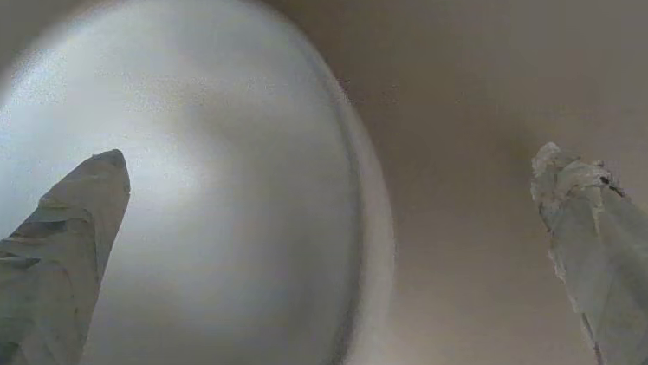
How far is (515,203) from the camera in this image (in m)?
0.16

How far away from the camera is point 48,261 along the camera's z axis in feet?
0.29

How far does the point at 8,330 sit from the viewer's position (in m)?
0.08

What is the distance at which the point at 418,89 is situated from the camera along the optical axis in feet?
0.58

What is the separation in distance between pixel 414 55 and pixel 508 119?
0.04m

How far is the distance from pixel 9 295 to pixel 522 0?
0.15 meters

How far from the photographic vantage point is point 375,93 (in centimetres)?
18.4

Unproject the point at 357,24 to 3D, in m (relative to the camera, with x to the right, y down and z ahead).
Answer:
(0.011, -0.054, 0.193)

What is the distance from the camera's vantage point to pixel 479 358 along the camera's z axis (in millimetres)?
151

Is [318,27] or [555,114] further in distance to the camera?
[318,27]

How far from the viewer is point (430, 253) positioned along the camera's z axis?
163 millimetres

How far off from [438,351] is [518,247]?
0.04 meters

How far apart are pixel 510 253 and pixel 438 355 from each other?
3.4cm

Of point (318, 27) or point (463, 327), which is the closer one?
point (463, 327)

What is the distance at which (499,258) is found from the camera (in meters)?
0.15

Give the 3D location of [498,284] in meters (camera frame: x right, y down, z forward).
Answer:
(0.047, 0.028, 0.154)

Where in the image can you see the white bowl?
(219,230)
